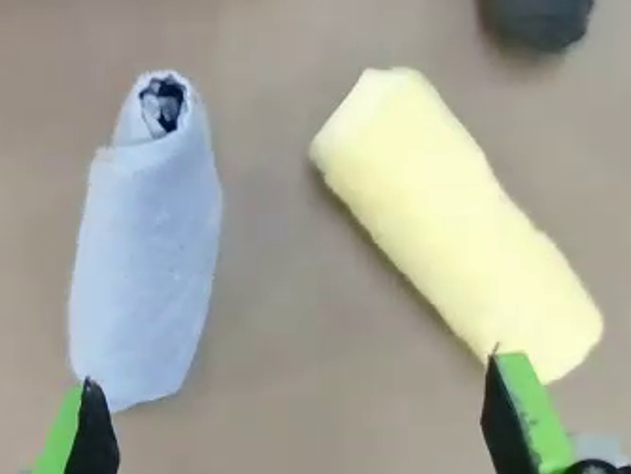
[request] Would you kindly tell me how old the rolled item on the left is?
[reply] Can't tell from the photo
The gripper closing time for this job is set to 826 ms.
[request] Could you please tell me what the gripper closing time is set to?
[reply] The gripper closing time is set to 826 ms.
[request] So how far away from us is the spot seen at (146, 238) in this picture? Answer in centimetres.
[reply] 33.1 cm
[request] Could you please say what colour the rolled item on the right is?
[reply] The rolled item on the right is pale yellow.
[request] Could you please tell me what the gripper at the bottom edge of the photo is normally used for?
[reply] Grasping and holding objects
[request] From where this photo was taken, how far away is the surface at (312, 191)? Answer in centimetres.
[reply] 47.3 cm
